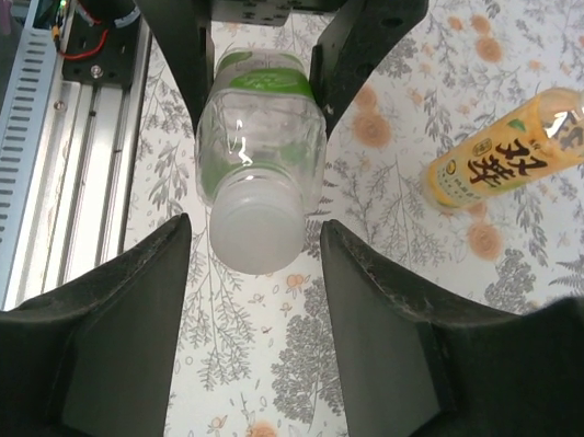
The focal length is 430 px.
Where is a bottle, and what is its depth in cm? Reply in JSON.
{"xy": [261, 135], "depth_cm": 16.7}
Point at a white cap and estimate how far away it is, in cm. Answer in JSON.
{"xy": [255, 223], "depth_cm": 14.0}
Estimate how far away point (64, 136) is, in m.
0.426
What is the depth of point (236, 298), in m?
0.403
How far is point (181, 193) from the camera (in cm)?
42.8
